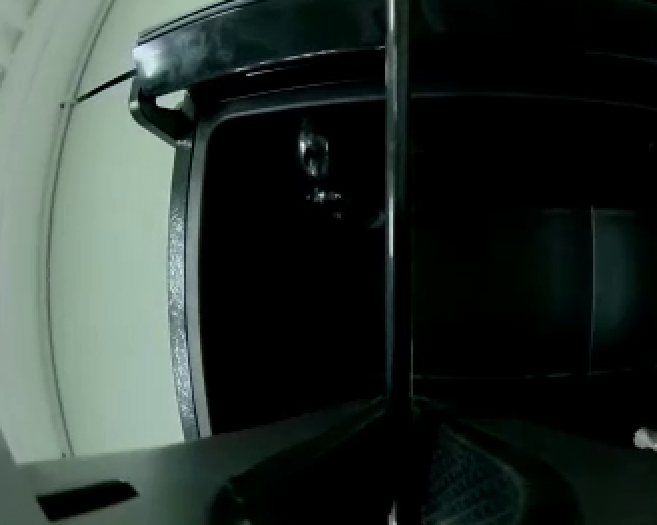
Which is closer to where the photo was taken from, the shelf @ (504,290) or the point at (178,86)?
Going with the point at (178,86).
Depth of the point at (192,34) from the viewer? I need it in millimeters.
It's 154 mm away.
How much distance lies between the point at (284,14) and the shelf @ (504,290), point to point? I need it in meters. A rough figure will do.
Approximately 0.43 m.
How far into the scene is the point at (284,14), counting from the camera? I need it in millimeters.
I'd estimate 138 mm.
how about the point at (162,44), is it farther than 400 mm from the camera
no
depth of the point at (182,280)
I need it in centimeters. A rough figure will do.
The point at (182,280) sits about 22 cm away.
